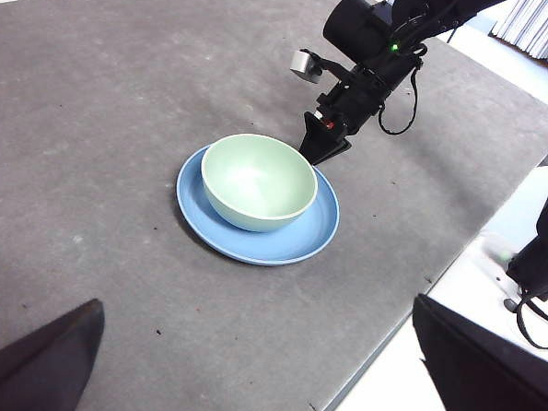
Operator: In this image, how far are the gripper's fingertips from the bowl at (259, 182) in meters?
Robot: 0.427 meters away.
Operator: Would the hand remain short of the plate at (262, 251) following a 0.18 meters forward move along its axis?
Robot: Yep
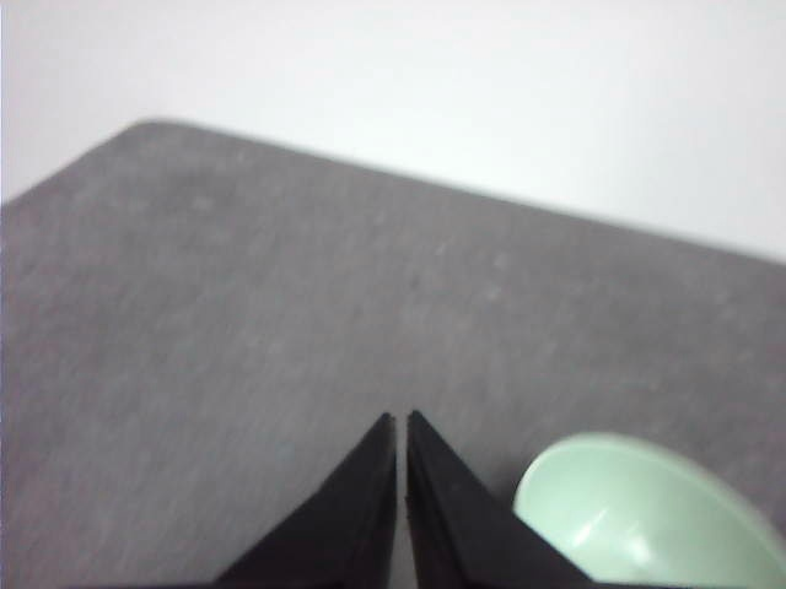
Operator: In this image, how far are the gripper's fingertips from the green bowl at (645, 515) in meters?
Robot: 0.238 meters away.
